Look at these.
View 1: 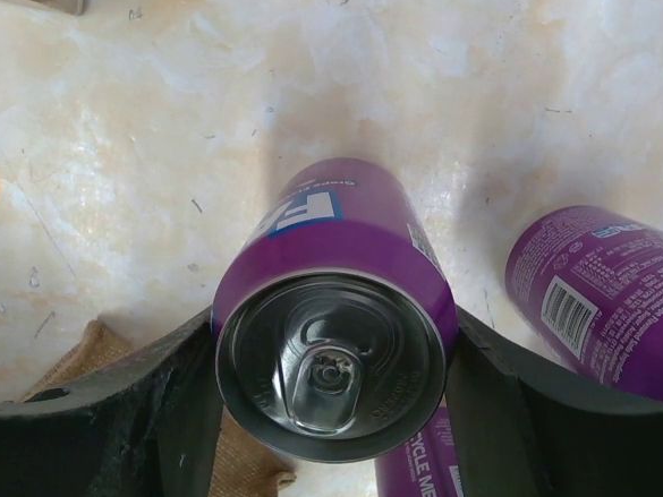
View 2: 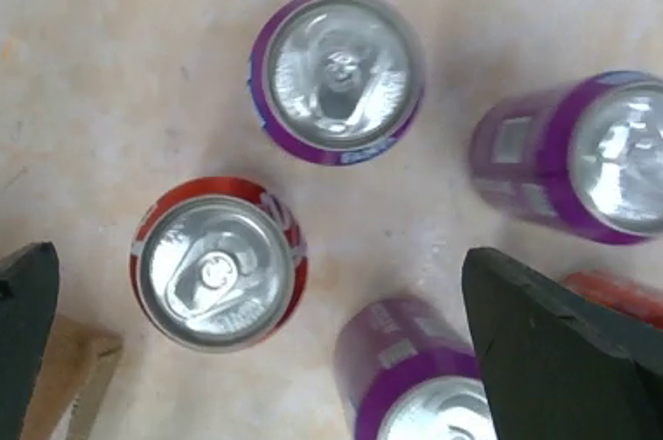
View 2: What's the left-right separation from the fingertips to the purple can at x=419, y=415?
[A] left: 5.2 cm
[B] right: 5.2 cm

[B] right: 5.2 cm

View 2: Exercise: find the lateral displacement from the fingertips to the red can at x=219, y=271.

left: 1.6 cm

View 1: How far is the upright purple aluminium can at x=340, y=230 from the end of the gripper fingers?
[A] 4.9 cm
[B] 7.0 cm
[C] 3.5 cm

[A] 4.9 cm

